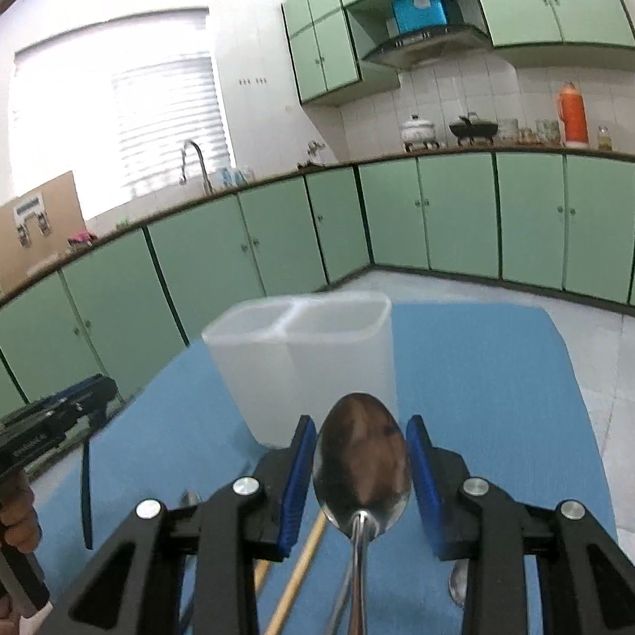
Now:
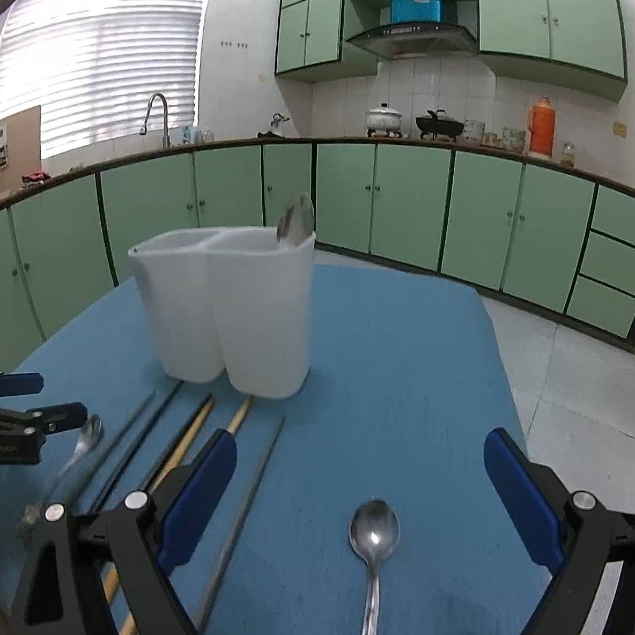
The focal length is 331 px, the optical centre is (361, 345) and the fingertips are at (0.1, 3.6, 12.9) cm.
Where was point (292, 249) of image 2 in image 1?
[371, 333]
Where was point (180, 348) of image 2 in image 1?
[269, 422]
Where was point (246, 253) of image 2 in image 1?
[326, 339]
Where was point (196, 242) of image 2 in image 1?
[272, 322]
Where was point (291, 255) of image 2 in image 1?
[372, 339]
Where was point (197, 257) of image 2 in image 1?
[277, 346]
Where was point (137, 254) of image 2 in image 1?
[212, 339]
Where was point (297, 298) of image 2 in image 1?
[382, 377]
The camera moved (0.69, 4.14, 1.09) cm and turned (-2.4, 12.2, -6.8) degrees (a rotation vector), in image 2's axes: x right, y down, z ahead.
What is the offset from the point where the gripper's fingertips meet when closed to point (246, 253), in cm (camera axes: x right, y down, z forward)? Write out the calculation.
Match in image 1: (326, 339)
Lens distortion: too large to triangulate
Depth ≈ 19.2 cm
Right of the camera ≈ -7.1 cm
Down from the camera ≈ -5.7 cm
Offset = (right, down, depth) - fingertips = (-7.1, -5.7, 19.2) - (0.1, 3.6, 12.9) = (-7.2, -9.3, 6.3) cm
Between the fingers? no
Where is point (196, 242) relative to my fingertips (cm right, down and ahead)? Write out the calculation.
Match in image 1: (272, 322)
Lens distortion: too large to triangulate
Depth ≈ 25.8 cm
Right of the camera ≈ -14.7 cm
Down from the camera ≈ -9.3 cm
Offset = (right, down, depth) - fingertips = (-14.7, -9.3, 25.8) - (0.1, 3.6, 12.9) = (-14.8, -12.9, 12.9) cm
Between the fingers? no
